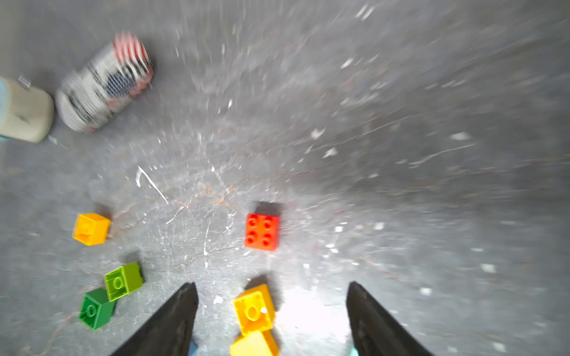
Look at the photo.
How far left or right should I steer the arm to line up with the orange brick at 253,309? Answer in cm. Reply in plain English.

2.2 cm left, more or less.

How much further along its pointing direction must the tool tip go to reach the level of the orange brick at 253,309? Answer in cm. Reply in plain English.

6.0 cm forward.

